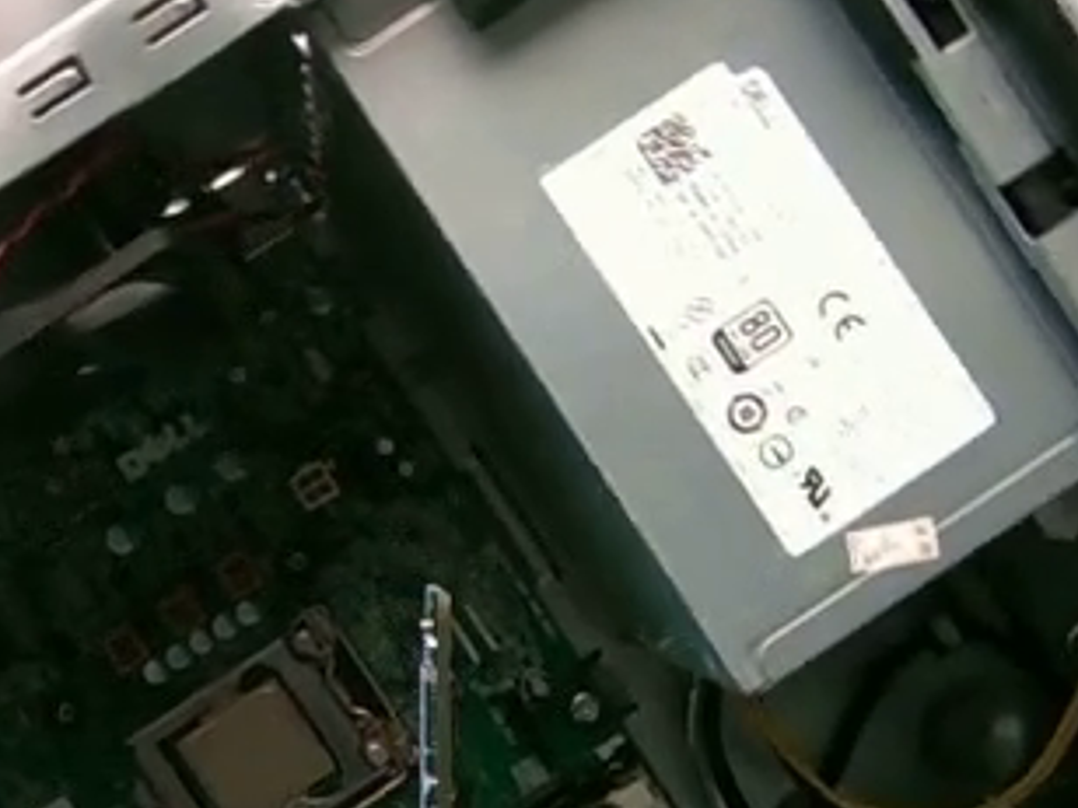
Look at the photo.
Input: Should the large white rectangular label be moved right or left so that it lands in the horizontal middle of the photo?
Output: left
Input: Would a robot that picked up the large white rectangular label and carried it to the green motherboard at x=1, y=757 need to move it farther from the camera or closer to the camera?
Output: farther
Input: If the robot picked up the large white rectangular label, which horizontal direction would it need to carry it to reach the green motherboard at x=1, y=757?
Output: left
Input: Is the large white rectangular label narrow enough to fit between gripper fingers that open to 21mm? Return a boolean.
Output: false
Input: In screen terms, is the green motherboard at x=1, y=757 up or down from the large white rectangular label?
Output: down
